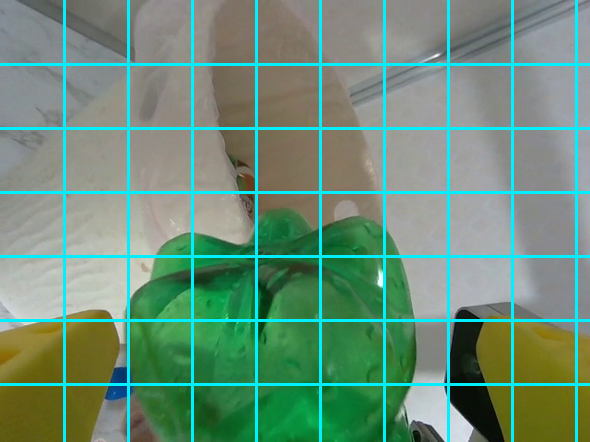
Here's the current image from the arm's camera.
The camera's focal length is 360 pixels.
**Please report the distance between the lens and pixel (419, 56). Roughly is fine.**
~729 millimetres

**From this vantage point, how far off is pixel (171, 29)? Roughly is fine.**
~187 millimetres

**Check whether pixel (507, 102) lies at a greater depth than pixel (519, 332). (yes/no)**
yes

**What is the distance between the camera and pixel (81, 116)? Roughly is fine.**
~254 millimetres

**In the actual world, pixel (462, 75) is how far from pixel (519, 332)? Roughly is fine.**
~765 millimetres

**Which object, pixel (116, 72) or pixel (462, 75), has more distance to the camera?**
pixel (462, 75)

